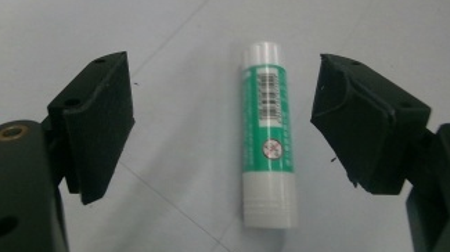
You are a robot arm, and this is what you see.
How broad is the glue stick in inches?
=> 0.9
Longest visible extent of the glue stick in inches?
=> 3.8
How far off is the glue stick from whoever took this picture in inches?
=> 5.8
